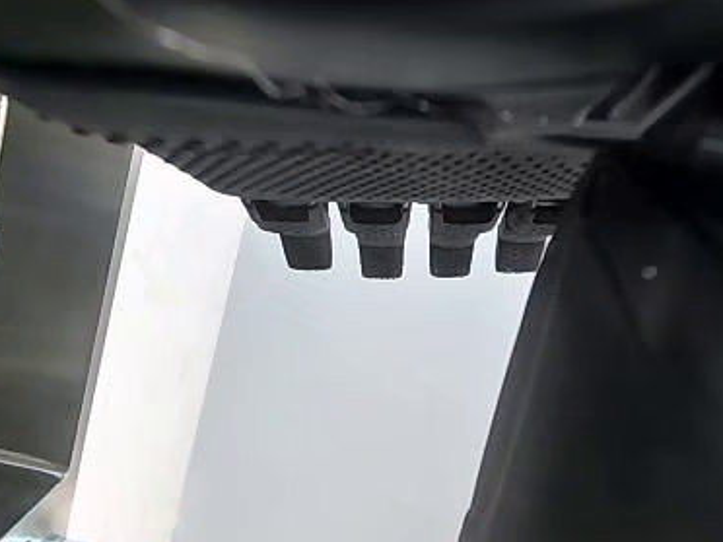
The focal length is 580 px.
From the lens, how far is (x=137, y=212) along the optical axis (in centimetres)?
52.1

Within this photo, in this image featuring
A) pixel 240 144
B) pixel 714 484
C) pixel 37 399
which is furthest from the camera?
pixel 37 399

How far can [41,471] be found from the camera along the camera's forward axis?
45.3 cm

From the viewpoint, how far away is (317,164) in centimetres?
8.2

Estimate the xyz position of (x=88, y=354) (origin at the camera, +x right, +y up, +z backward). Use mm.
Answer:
(-201, -64, -448)

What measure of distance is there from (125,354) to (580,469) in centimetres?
59.9

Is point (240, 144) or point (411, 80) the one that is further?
point (240, 144)

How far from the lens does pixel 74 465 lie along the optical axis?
0.47 meters

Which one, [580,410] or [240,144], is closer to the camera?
[580,410]

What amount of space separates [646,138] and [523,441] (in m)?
0.03

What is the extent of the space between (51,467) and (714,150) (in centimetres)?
51.4

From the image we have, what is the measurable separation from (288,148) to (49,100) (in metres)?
0.02

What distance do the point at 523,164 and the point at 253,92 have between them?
0.03m

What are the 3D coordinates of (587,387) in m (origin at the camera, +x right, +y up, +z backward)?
(0.021, -0.011, -0.050)

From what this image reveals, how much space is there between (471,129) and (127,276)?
20.39 inches

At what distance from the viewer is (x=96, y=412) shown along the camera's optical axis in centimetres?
53.9

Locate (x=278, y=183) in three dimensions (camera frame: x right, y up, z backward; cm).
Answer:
(-1.2, 1.3, -9.2)

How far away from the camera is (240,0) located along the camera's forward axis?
46 mm

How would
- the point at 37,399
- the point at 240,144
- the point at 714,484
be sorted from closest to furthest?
the point at 714,484 < the point at 240,144 < the point at 37,399

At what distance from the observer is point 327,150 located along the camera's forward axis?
7.1 cm

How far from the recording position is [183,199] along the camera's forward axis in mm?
662

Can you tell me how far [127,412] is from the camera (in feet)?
2.11

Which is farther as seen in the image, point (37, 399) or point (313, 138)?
point (37, 399)
